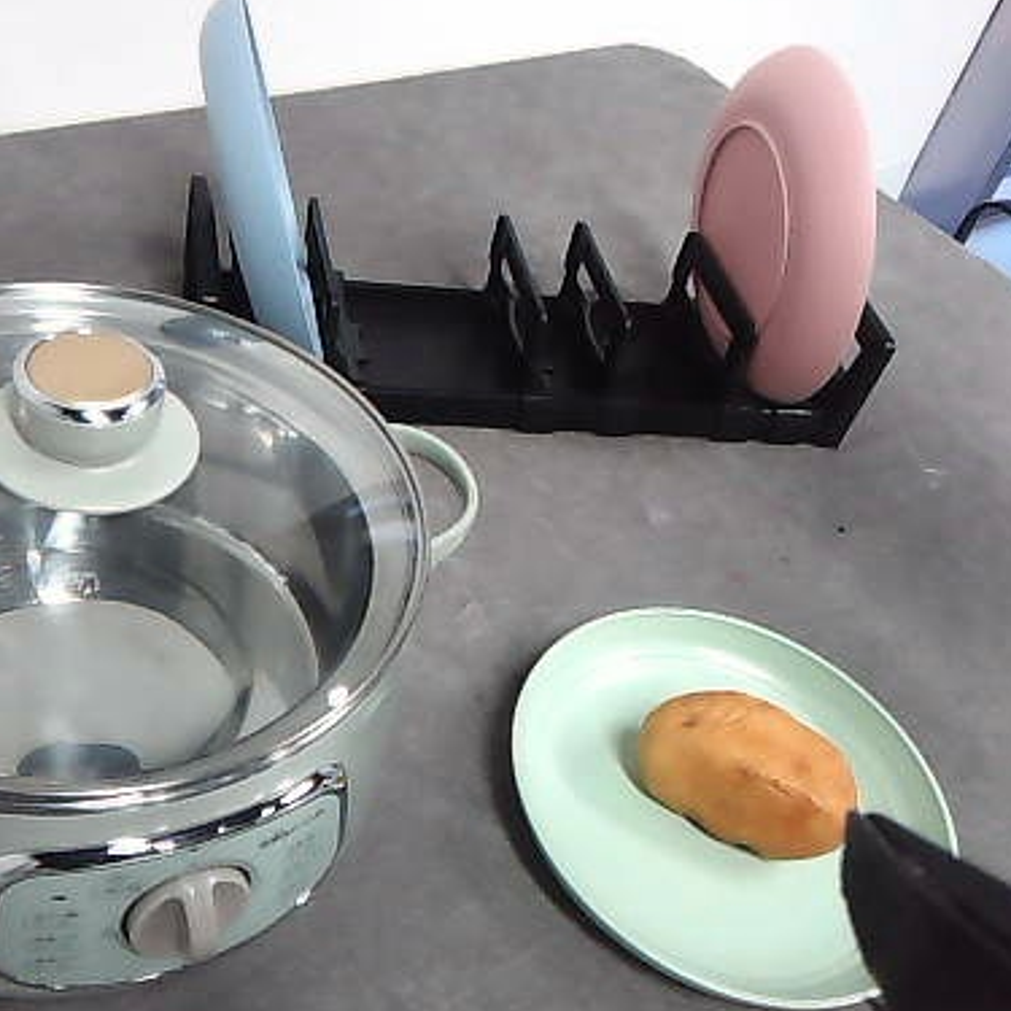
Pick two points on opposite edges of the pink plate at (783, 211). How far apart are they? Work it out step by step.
True size ≈ 19.4 cm
Edge pixels: (784, 49), (784, 403)
Apparent size = 403 - 49 = 354 px
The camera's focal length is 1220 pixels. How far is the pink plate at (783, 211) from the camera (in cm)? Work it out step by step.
Distance = focal length · true size / apparent size = 1220 · 19.4 / 354 = 66.9 cm
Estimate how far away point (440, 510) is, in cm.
66.4
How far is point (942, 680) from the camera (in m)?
0.647
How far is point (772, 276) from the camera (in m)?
0.680
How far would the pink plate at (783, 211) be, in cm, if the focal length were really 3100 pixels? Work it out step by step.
Distance = focal length · true size / apparent size = 3100 · 19.4 / 354 = 169.9 cm
